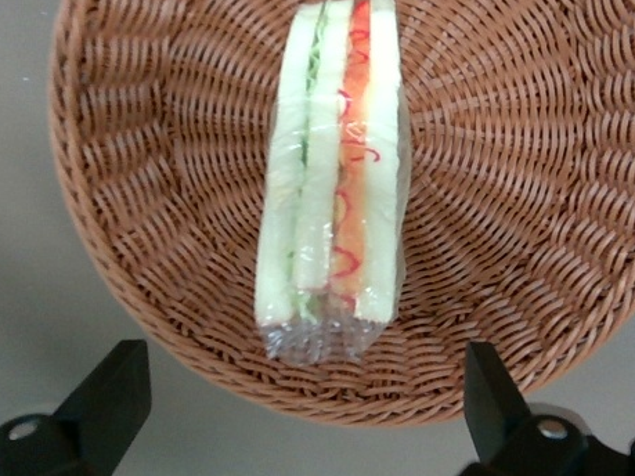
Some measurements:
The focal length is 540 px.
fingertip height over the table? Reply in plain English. The tool tip's height over the table is 0.143 m.
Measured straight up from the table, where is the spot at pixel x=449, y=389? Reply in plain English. The spot at pixel x=449, y=389 is 0.051 m above the table.
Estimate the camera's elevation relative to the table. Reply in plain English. The lens's height over the table is 0.289 m.
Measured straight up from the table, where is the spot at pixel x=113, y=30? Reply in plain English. The spot at pixel x=113, y=30 is 0.037 m above the table.
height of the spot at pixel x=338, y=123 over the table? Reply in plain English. Measured up from the table, the spot at pixel x=338, y=123 is at 0.083 m.
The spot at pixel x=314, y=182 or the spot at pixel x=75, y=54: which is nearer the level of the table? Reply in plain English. The one that's lower is the spot at pixel x=75, y=54.
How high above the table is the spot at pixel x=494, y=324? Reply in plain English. Relative to the table, the height of the spot at pixel x=494, y=324 is 0.029 m.
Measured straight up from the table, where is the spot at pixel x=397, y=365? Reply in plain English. Relative to the table, the height of the spot at pixel x=397, y=365 is 0.036 m.
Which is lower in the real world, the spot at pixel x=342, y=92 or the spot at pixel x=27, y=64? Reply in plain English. The one that's lower is the spot at pixel x=27, y=64.
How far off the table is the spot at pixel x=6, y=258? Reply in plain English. The spot at pixel x=6, y=258 is 0.000 m above the table.
